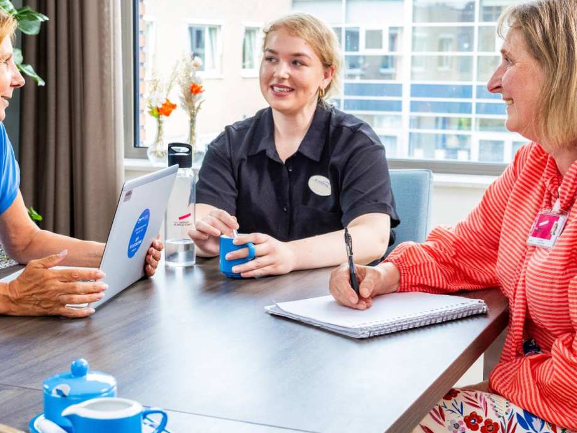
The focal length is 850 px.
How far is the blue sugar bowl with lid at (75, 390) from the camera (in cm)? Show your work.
Edge pixels: (47, 419), (107, 374)
Real size ≈ 8.8 cm
Size in pixels = sqrt((107 - 47)^2 + (419 - 374)^2) = 75 px
Distance = focal length * real size / size in pixels = 850 * 8.8 / 75 = 99.7 cm
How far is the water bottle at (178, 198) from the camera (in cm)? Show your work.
Edge pixels: (180, 142), (180, 266)
Real size ≈ 29.8 cm
Size in pixels = 266 - 142 = 124 px
Distance = focal length * real size / size in pixels = 850 * 29.8 / 124 = 204.3 cm
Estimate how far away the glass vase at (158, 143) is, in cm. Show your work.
Edge pixels: (156, 118), (156, 163)
Real size ≈ 20.3 cm
Size in pixels = 163 - 118 = 45 px
Distance = focal length * real size / size in pixels = 850 * 20.3 / 45 = 383.4 cm
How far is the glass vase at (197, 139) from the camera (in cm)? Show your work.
Edge pixels: (190, 119), (199, 166)
Real size ≈ 20.9 cm
Size in pixels = sqrt((199 - 190)^2 + (166 - 119)^2) = 48 px
Distance = focal length * real size / size in pixels = 850 * 20.9 / 48 = 370.1 cm
